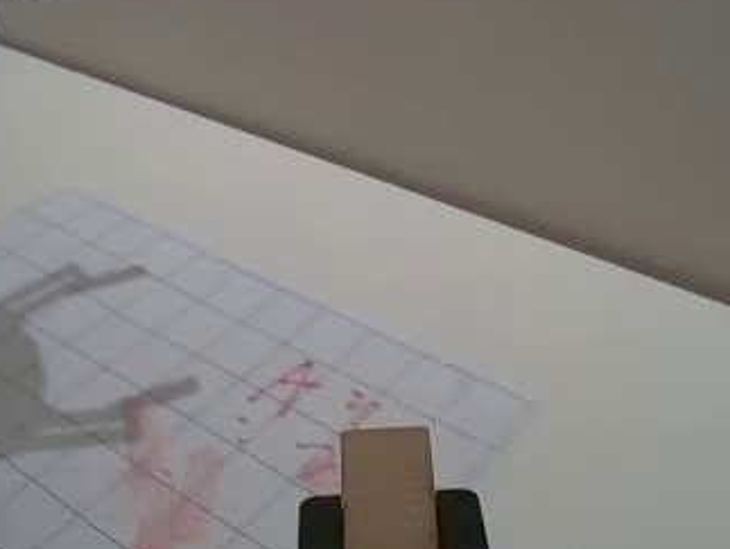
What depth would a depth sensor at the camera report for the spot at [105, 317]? roughly 39.8 cm
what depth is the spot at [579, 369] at roughly 36.8 cm
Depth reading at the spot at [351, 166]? roughly 48.4 cm
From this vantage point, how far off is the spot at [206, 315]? roughly 39.7 cm
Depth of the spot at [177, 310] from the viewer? roughly 39.8 cm
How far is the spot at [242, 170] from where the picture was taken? roughly 48.5 cm
